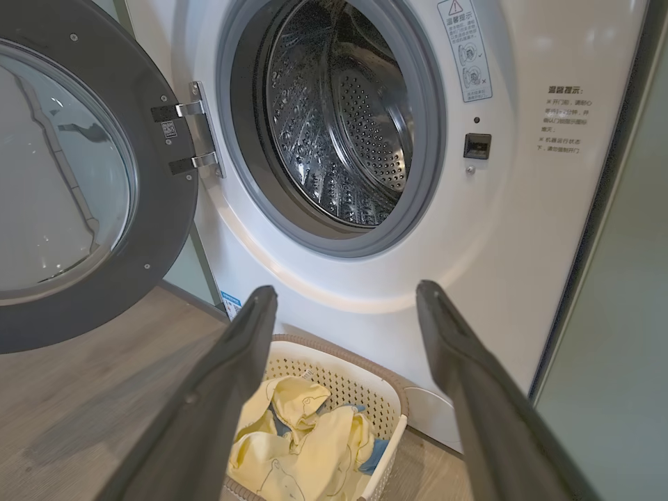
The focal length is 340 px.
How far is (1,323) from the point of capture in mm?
424

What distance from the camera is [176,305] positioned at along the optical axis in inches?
38.16

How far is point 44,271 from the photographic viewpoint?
0.436 m

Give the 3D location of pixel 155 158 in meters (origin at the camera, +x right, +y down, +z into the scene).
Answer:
(-0.239, -0.123, 0.459)

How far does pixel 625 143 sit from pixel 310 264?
0.393 meters

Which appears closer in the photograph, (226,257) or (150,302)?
(226,257)

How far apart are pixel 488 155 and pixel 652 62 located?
0.119m

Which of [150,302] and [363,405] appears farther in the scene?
[150,302]

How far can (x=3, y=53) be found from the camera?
337 millimetres

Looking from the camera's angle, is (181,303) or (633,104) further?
(181,303)

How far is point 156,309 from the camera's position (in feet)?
3.152

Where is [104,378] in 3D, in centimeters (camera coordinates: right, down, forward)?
(-50.5, 28.2, 75.0)

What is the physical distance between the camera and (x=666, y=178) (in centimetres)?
21.2

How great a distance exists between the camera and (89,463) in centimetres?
57.4

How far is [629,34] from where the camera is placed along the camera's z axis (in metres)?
0.189

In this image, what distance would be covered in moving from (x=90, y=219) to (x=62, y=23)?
0.225 m

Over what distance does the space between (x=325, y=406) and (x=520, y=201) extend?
0.456 metres

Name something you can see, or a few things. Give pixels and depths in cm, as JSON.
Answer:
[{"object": "clothes", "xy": [307, 444], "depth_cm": 47.6}]
